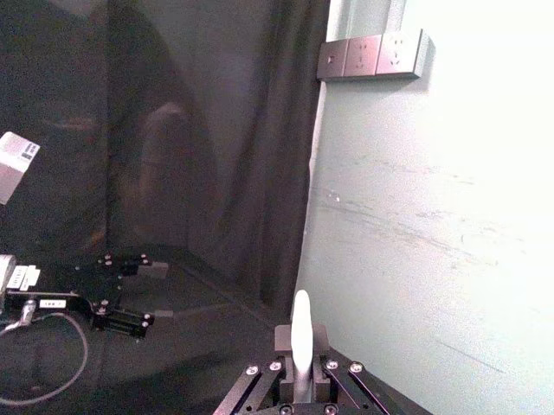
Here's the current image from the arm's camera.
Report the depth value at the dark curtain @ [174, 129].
81.3 cm
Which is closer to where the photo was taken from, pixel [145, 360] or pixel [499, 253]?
pixel [145, 360]
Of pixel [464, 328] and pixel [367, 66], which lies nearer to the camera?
pixel [464, 328]
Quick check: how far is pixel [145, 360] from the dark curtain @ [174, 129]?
54.7 cm
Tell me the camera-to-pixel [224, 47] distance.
80.5 cm
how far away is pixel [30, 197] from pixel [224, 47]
54.1 cm
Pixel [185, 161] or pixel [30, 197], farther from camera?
pixel [185, 161]
